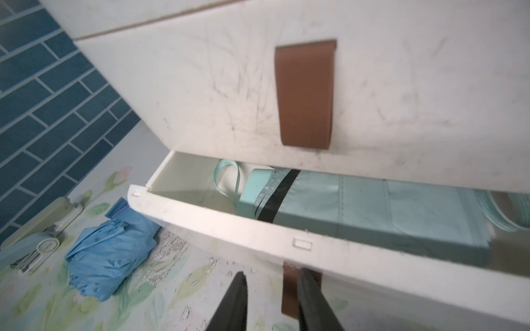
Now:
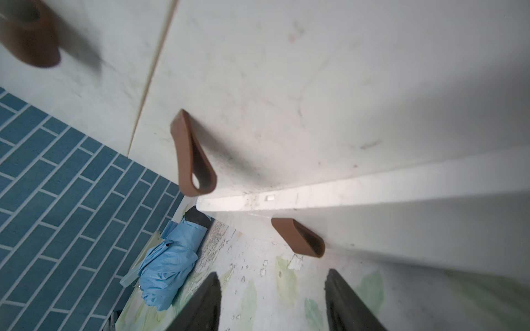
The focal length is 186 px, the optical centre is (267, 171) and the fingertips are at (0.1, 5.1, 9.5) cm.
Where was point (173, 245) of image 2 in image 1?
[130, 229]
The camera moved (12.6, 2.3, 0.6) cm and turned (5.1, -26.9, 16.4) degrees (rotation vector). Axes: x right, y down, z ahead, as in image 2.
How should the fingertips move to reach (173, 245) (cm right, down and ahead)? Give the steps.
In image 1: (130, 229)
Lens distortion: small
With the camera's turn undone = (130, 229) rotated by (-5.1, 26.9, -16.4) degrees = (252, 256)
Disparity in x = 252 − 173 = 79 px
Pixels from centre = 252 − 267 = -15 px
Depth = (focal length × move right − pixels from centre × move ahead) ÷ disparity = (186 × 12.6 − (-15) × 0.6) ÷ 79 = (2343.6 − (-9)) ÷ 79 = 2352.6 ÷ 79 = 29.8 cm
Right of the camera ≈ -15.1 cm
Down from the camera ≈ 11.1 cm
Offset = (right, down, depth) − fingertips = (-15.1, 11.1, 29.8) − (0.1, 5.1, 9.5) = (-15.2, 6.0, 20.3) cm
Between the fingers? no
